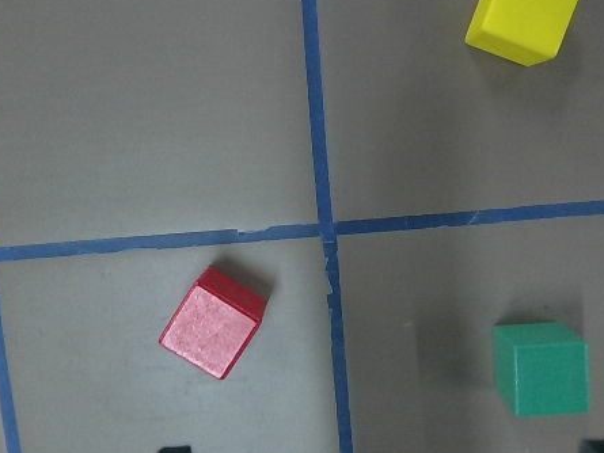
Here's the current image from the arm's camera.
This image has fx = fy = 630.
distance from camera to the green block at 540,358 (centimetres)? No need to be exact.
approximately 41 cm
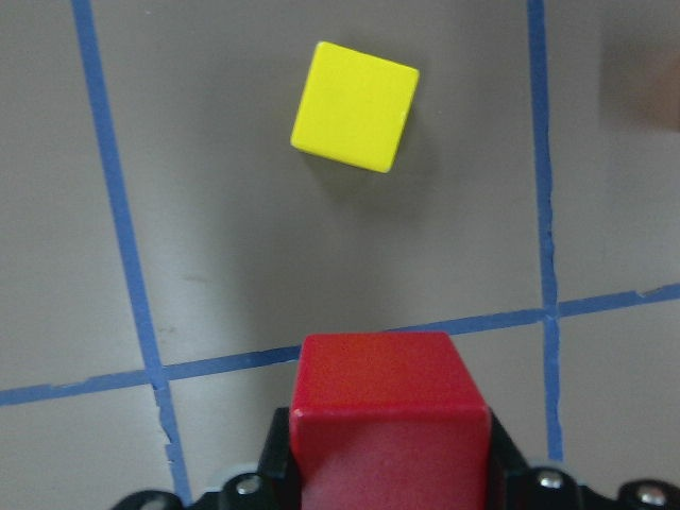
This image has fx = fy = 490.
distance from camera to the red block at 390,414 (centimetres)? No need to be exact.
approximately 12 cm
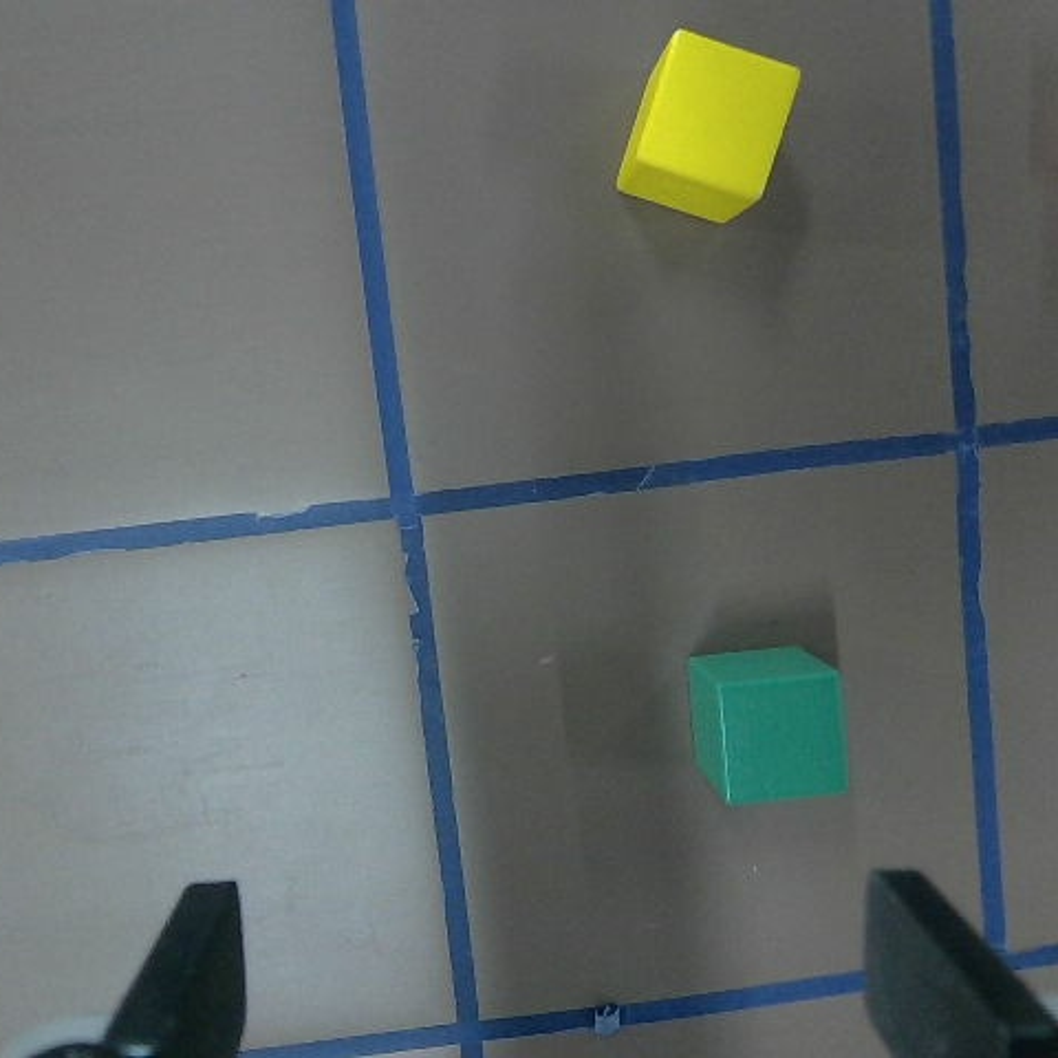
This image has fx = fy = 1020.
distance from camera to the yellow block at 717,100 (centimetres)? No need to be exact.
approximately 37 cm
